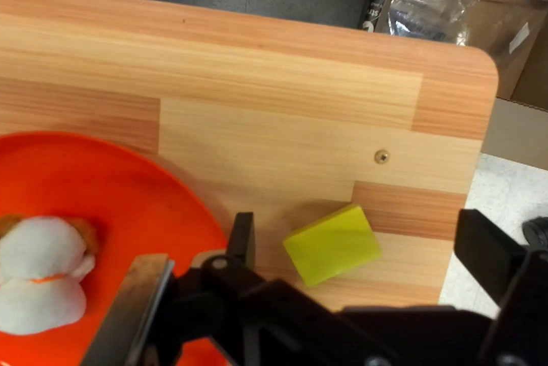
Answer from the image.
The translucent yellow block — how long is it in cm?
4.5

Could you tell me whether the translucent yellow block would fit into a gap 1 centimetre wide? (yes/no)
no

